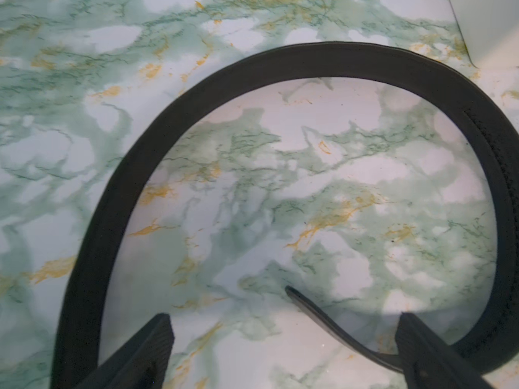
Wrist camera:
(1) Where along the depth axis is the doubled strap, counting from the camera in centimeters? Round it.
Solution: about 16 cm
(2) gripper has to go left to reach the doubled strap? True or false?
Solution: false
